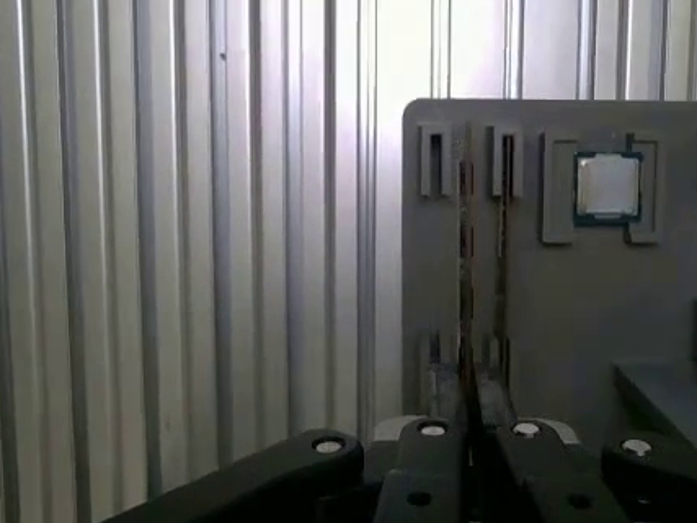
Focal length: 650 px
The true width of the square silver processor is 3.3 cm.
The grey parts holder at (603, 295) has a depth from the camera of 35.0 cm.
